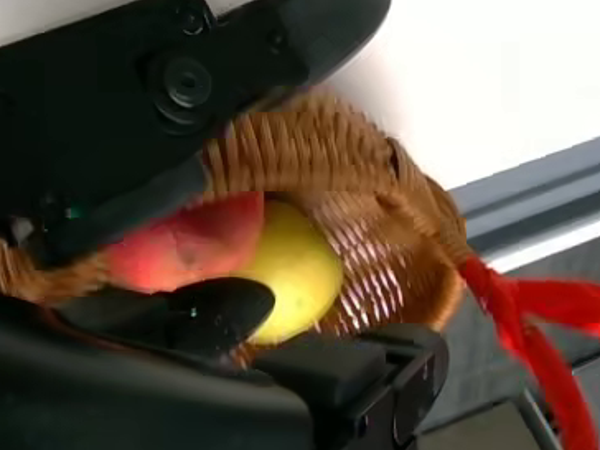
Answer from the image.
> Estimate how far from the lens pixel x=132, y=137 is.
~8.2 cm.
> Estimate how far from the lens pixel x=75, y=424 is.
~5.9 cm.
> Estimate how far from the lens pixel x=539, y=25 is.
~31.7 cm.
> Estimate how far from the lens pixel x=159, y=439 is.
~6.4 cm.
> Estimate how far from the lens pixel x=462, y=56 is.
~31.4 cm.
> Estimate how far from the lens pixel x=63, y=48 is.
~7.8 cm.
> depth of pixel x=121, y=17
~8.2 cm.
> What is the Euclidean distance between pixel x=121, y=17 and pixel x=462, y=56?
~26.0 cm.
